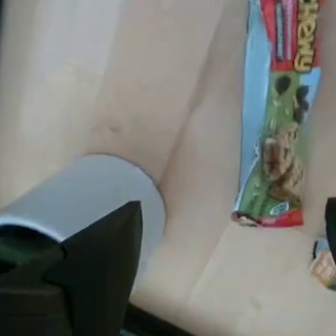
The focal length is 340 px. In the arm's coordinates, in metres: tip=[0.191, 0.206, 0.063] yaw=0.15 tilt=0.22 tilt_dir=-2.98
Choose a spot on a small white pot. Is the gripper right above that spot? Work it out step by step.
Small white pot: pixel (71, 215)
Going straight down, the gripper lands at: (246, 154)
Gap right in the picture: about -0.070 m
Gap up in the picture: about -0.020 m
Picture right, in the arm's axes = (cos(yaw), sin(yaw)) = (cos(0.15), sin(0.15)) = (0.989, 0.149)
Picture up, in the arm's axes = (-sin(yaw), cos(yaw)) = (-0.149, 0.989)
Move = gap right * picture right + gap up * picture up = -0.070 * (0.989, 0.149) + (-0.020) * (-0.149, 0.989) = (-0.066, -0.030) m
Goal = tip + move = (0.191, 0.206) + (-0.066, -0.030) = (0.125, 0.176) m
Length of the move = sqrt((-0.066)^2 + (-0.030)^2) = 0.072 m
Lined up (within 0.02 m)? 0.072 >= 0.02, so no
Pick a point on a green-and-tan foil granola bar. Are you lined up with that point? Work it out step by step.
Green-and-tan foil granola bar: pixel (278, 95)
Going straight down, the gripper lands at: (246, 154)
Gap right in the picture: about 0.012 m
Gap up in the picture: about 0.028 m
Picture right, in the arm's axes = (cos(yaw), sin(yaw)) = (cos(0.15), sin(0.15)) = (0.989, 0.149)
Picture up, in the arm's axes = (-sin(yaw), cos(yaw)) = (-0.149, 0.989)
Move = gap right * picture right + gap up * picture up = 0.012 * (0.989, 0.149) + 0.028 * (-0.149, 0.989) = (0.008, 0.029) m
Goal = tip + move = (0.191, 0.206) + (0.008, 0.029) = (0.199, 0.235) m
Length of the move = sqrt(0.008^2 + 0.029^2) = 0.030 m
Lined up (within 0.02 m)? 0.030 >= 0.02, so no
